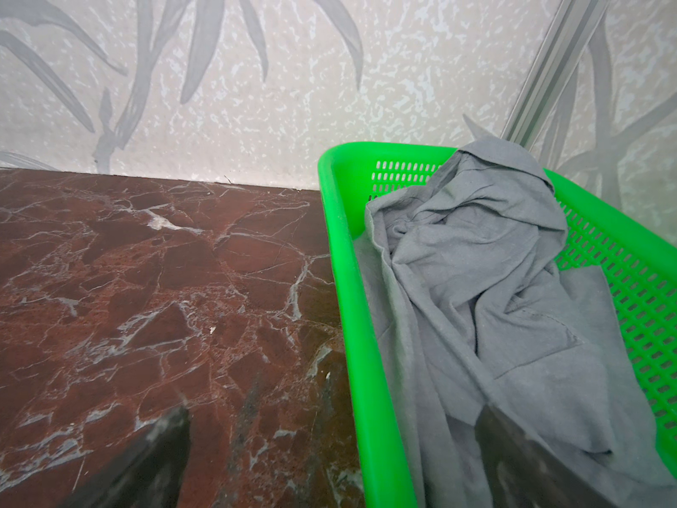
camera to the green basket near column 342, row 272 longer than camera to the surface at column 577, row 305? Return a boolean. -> false
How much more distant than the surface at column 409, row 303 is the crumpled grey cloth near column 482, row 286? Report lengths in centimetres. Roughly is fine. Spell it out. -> six centimetres
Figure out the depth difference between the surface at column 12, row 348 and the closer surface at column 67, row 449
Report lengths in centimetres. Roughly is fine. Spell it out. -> four centimetres
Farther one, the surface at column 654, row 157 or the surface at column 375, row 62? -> the surface at column 375, row 62
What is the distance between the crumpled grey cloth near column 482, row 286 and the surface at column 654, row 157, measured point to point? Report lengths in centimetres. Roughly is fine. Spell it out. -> twenty-one centimetres
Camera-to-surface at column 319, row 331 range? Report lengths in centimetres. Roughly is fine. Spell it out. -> twenty-five centimetres
